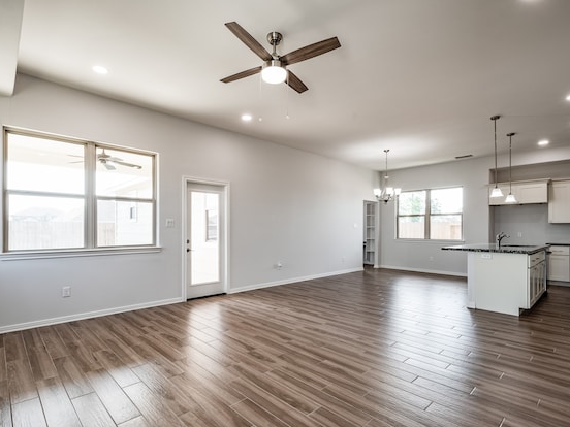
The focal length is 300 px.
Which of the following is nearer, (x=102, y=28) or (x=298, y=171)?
(x=102, y=28)

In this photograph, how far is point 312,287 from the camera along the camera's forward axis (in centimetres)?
639

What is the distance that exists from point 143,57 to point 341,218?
20.6 ft

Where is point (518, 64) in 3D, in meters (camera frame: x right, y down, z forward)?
(2.55, -1.63, 3.40)

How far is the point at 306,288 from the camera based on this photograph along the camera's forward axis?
627 centimetres

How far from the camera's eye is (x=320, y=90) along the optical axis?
398 cm

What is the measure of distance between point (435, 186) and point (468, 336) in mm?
5832

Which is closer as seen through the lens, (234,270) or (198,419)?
(198,419)

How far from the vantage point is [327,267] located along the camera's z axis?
25.7ft

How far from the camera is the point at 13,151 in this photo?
356 centimetres

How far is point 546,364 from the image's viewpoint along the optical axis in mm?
2903

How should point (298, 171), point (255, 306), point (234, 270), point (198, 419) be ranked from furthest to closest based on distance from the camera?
point (298, 171)
point (234, 270)
point (255, 306)
point (198, 419)

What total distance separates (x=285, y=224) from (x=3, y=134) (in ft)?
15.9

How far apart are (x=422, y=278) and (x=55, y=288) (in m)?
7.42

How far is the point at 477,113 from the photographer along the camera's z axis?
487 centimetres

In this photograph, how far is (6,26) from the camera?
7.44ft

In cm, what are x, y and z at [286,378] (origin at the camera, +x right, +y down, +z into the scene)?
(1, 138, 253)

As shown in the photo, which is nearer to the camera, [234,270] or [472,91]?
[472,91]

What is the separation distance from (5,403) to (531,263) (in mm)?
6199

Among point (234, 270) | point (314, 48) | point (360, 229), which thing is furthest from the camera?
point (360, 229)

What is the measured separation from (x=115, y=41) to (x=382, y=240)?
8617mm

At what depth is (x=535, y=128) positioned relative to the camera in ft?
18.3

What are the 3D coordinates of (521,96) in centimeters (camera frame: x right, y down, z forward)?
(321, -159, 423)
